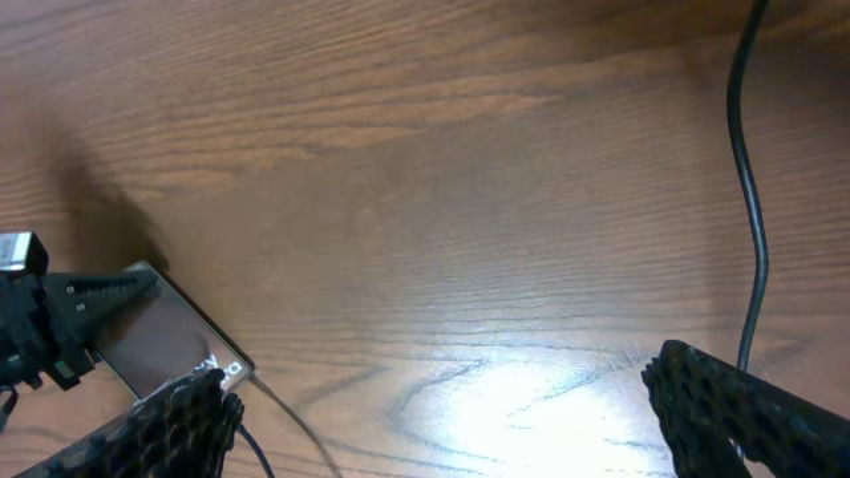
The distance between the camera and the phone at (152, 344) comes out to 15.2 inches.
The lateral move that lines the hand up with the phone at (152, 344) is 9.6 inches left.
